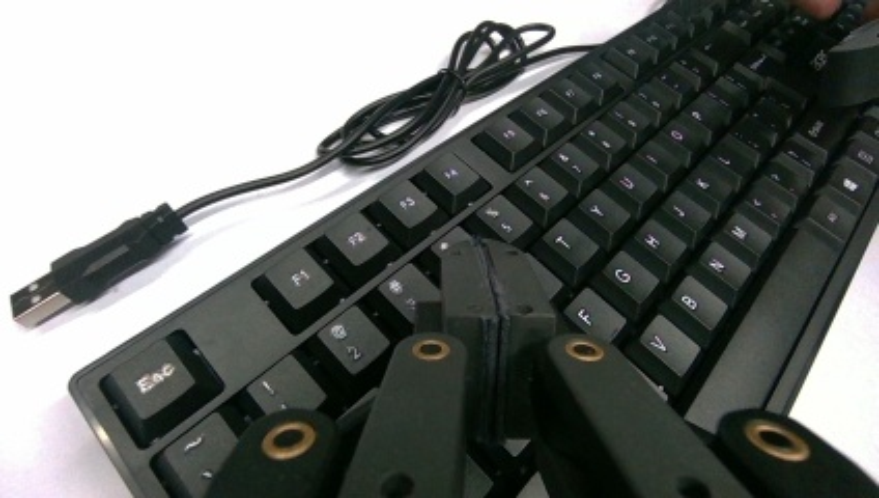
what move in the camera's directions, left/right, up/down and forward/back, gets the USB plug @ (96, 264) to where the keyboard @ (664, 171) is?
Right: 174 mm, up: 32 mm, forward: 36 mm.

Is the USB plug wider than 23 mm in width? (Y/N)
N.

